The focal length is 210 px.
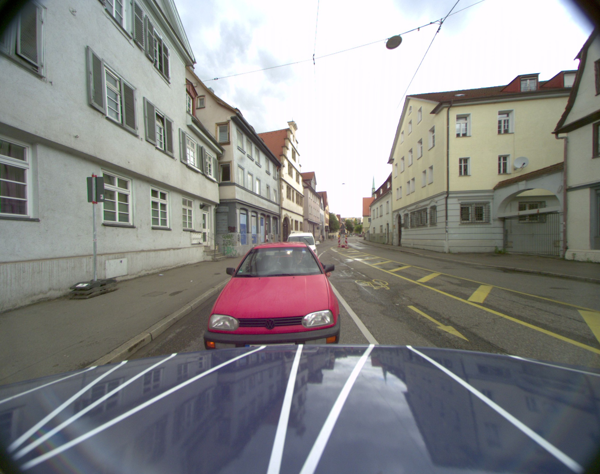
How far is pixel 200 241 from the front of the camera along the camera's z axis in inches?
456

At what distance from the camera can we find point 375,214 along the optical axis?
127 feet

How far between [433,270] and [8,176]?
13.3m

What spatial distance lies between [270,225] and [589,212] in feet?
65.2

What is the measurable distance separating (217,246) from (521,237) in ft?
69.9

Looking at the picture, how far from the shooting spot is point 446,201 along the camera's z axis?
15.5m

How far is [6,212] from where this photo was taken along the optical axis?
14.5 ft

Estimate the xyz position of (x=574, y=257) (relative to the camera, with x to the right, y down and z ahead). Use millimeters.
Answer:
(13137, 871, 10111)

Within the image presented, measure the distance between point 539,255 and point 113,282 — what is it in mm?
22434

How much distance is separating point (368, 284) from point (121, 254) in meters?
8.05

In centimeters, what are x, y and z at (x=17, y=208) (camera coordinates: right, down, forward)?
(-612, -66, 454)

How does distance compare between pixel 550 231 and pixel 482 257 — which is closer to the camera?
pixel 482 257

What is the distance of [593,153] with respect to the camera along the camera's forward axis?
9.50 meters

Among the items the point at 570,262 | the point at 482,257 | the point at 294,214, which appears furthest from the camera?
the point at 294,214

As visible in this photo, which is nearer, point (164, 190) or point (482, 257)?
point (164, 190)

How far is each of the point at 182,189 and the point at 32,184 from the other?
5298 millimetres

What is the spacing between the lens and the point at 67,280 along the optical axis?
5.11 metres

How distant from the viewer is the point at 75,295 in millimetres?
4804

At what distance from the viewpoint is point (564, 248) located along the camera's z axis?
34.7ft

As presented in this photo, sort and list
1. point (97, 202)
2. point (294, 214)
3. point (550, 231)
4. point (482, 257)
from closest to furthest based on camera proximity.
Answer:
point (97, 202), point (482, 257), point (550, 231), point (294, 214)

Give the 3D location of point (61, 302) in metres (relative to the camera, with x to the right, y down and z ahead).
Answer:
(-5.64, 1.49, 4.96)

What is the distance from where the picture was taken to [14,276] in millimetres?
4151

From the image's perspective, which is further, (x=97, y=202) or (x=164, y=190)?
(x=164, y=190)
